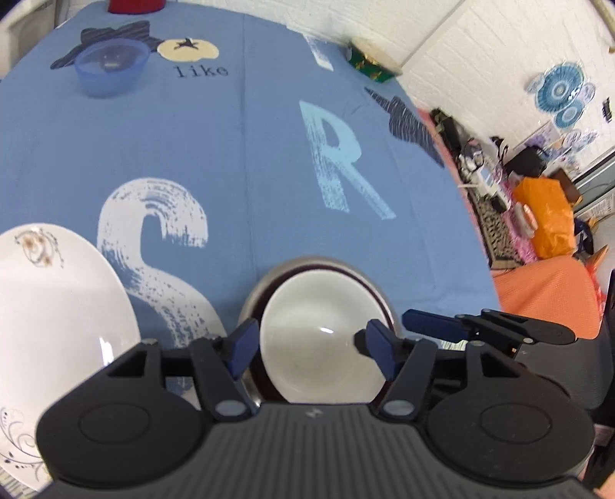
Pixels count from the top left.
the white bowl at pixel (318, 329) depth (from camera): 21.2 cm
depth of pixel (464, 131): 85.8 cm
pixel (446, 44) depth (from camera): 62.3 cm
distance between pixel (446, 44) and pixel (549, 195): 82.5 cm
